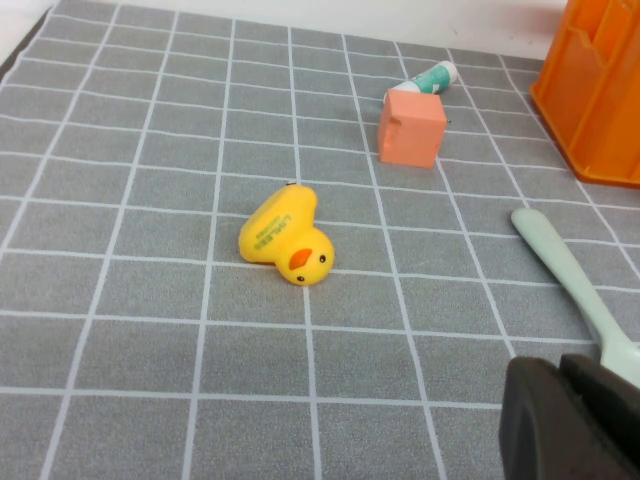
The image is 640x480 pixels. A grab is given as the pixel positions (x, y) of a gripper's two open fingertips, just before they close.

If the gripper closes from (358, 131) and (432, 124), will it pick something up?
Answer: Yes

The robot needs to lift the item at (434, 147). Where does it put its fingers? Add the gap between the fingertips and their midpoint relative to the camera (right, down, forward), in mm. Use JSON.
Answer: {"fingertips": [[363, 134], [445, 145]], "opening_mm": 58, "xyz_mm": [62, -75, 418]}

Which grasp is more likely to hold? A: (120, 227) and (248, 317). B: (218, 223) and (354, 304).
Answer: B

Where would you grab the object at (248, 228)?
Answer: [[218, 245], [351, 265]]

